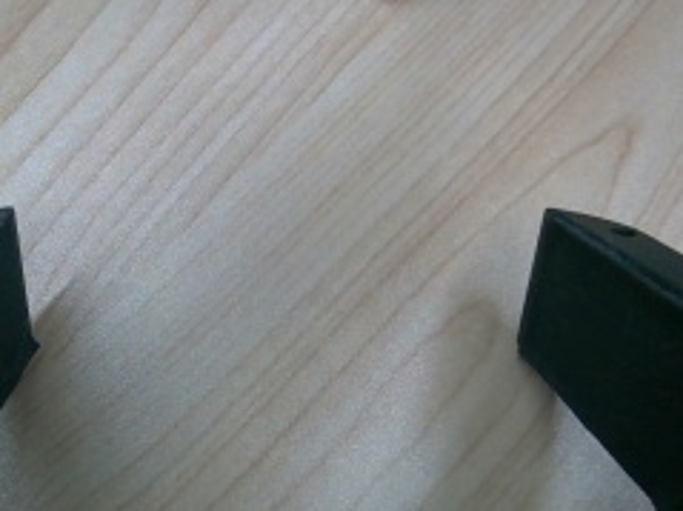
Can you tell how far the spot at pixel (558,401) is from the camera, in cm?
Approx. 10.4 centimeters
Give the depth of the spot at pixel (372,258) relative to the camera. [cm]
Approx. 10.9 centimeters
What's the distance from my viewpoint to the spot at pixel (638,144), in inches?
Approx. 5.1 inches
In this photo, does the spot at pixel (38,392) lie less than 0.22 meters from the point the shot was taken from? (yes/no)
Yes
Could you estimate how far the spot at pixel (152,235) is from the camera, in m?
Approx. 0.104 meters
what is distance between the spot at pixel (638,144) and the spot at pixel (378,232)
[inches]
Approx. 2.2 inches
